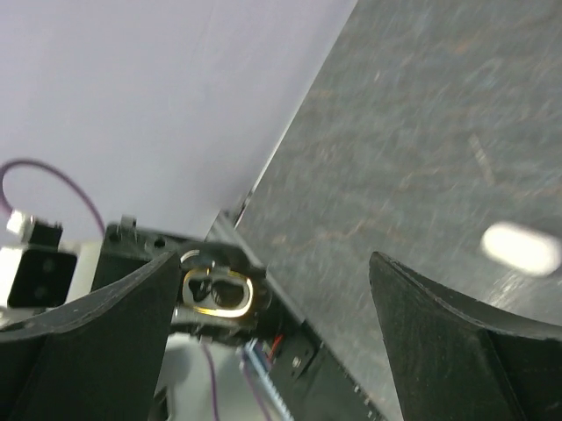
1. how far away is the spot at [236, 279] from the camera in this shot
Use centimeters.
I'd say 18.2 cm.
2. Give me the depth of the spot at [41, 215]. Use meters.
Approximately 0.614 m.
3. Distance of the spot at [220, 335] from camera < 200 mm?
no
